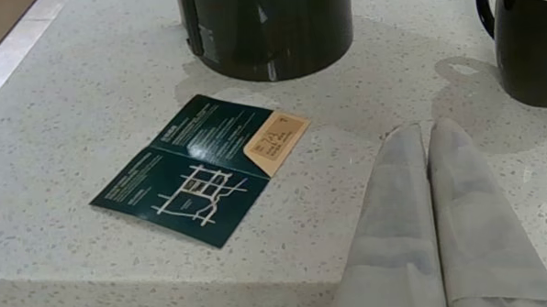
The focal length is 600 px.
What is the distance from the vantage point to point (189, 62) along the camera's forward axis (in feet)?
1.731

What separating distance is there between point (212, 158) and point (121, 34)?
202mm

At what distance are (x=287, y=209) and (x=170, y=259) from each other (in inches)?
3.09

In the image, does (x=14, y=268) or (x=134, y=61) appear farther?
(x=134, y=61)

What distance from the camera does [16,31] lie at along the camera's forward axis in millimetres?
2331

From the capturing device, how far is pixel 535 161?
39.7 cm

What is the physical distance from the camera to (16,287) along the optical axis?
0.382 m

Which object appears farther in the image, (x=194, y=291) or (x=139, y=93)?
(x=139, y=93)

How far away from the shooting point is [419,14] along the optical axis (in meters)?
0.558

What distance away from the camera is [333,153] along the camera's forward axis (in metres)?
0.425

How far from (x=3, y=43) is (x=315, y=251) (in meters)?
2.186

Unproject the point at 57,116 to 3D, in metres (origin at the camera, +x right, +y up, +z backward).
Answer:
(-0.162, 0.027, -0.487)

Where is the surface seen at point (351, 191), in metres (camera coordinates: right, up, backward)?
(0.053, -0.026, -0.395)

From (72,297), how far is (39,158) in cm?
12.0

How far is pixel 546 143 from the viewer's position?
0.410 metres

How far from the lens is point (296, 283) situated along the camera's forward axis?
13.63 inches

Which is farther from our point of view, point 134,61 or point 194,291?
point 134,61

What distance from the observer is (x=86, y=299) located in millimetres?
377

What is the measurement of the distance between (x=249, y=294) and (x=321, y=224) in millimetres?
62

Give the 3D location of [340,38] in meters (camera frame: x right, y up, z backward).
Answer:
(0.057, 0.097, -0.506)

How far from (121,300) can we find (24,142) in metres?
0.162
